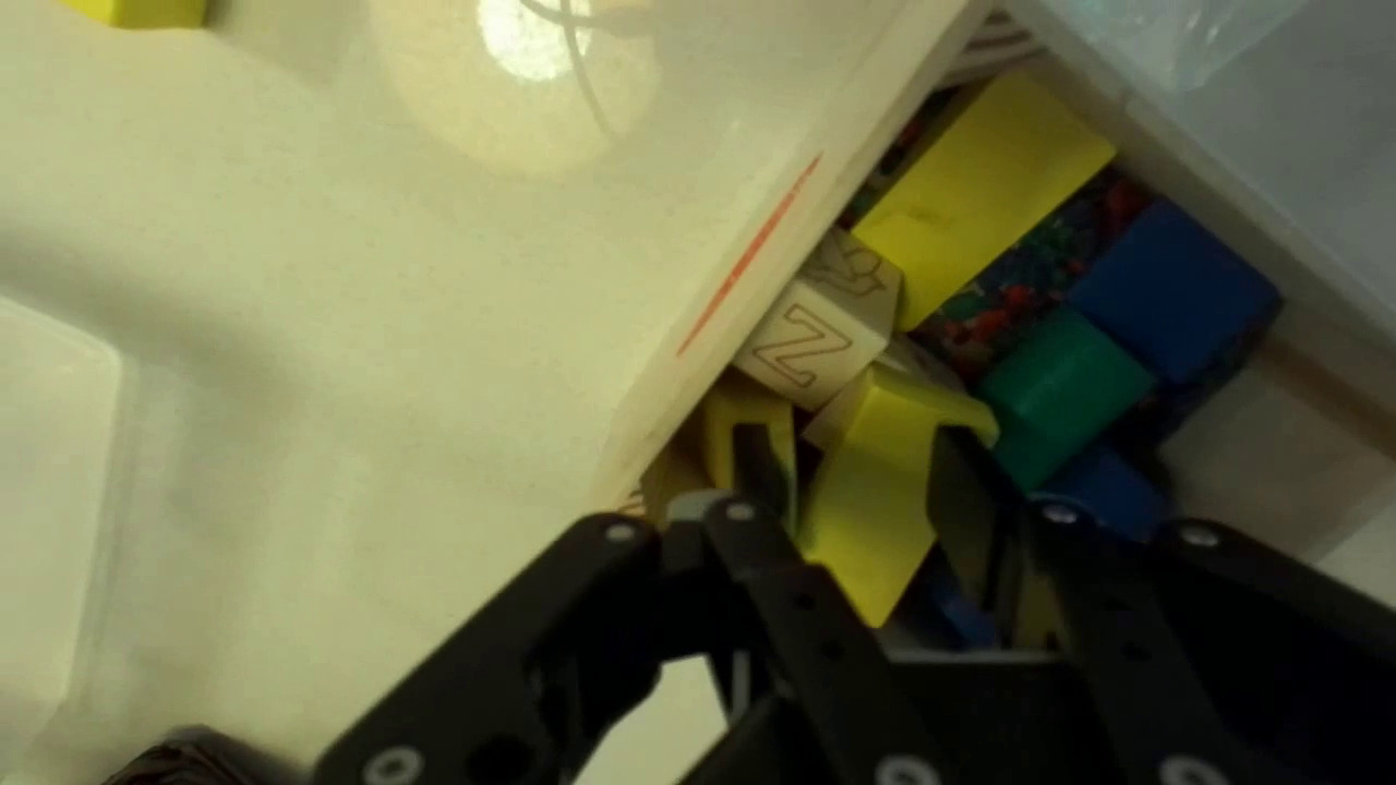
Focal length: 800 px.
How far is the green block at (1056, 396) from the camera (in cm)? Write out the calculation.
Physical size ≈ 2.7 cm
Edge pixels: (1016, 349), (1092, 439)
Size in pixels = √((1092 − 1016)² + (439 − 349)²) = 118 px
Depth = focal length × physical size ÷ size in pixels = 800 × 2.7 ÷ 118 = 18.3 cm
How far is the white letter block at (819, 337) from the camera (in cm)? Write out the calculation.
Physical size ≈ 3.9 cm
Edge pixels: (778, 394), (880, 256)
Size in pixels = √((880 − 778)² + (394 − 256)²) = 172 px
Depth = focal length × physical size ÷ size in pixels = 800 × 3.9 ÷ 172 = 18.1 cm
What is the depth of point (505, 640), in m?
0.095
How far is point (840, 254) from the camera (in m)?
0.175
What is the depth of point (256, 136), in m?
0.201
